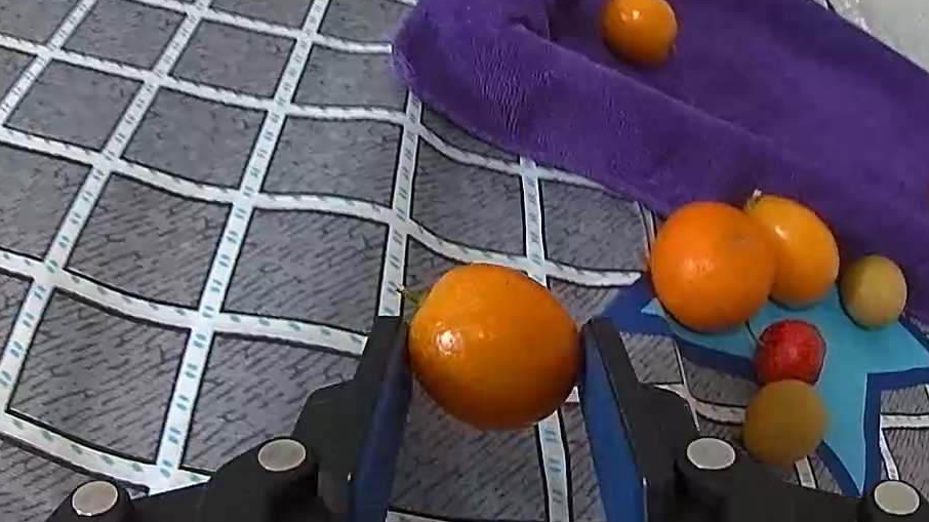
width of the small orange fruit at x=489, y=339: 1.2 inches.
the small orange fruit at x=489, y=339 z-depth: 4.1 inches.
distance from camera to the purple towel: 12.1 inches.
